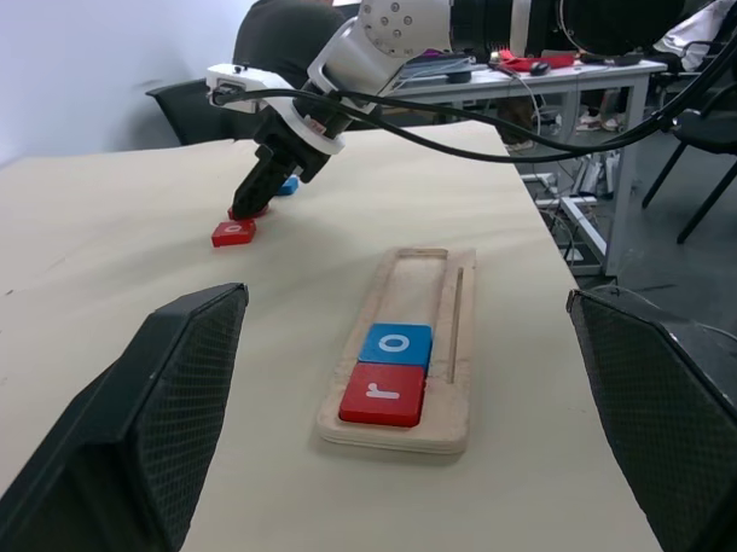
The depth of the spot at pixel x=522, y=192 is 39.3 centimetres.
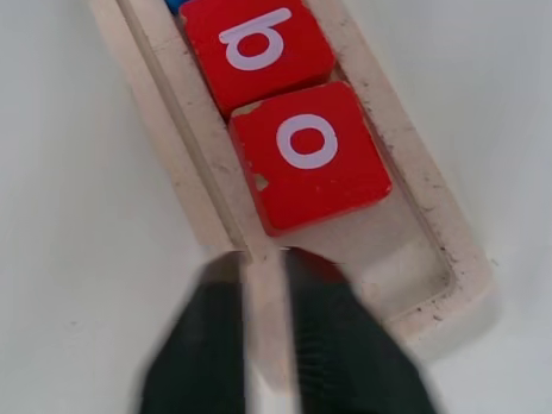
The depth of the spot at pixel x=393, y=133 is 11.9 centimetres.
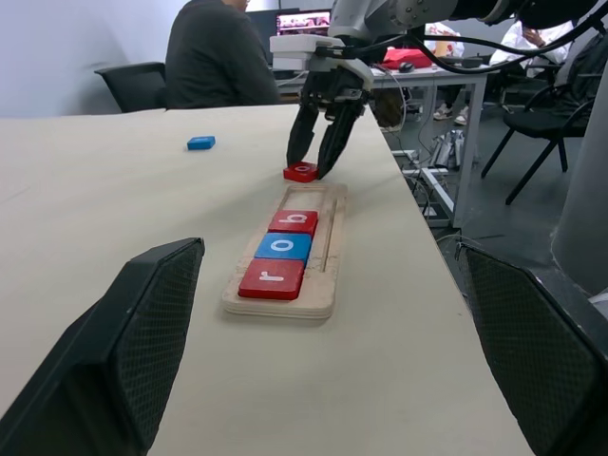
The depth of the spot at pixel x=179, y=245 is 9.0 centimetres.
